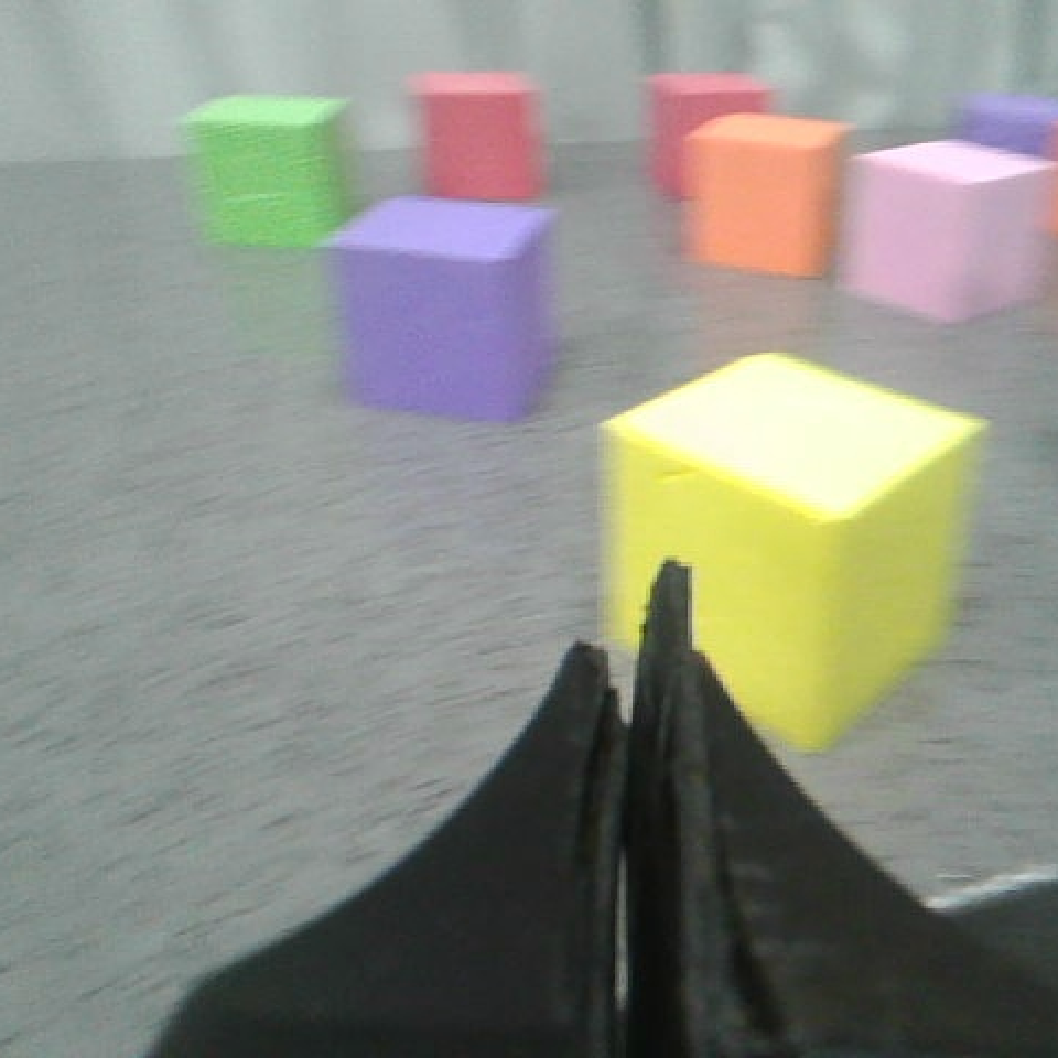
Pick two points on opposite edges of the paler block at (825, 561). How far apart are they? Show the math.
Actual size ~ 9.2 cm
Opposite edges: (605, 489), (953, 604)
Apparent size = sqrt((953 - 605)**2 + (604 - 489)**2) = 367 px
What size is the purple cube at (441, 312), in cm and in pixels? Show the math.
Actual size ~ 8.0 cm
Opposite edges: (441, 199), (441, 413)
Apparent size = 413 - 199 = 214 px
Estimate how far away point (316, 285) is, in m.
0.486
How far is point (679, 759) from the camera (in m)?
0.090
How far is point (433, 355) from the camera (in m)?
0.363
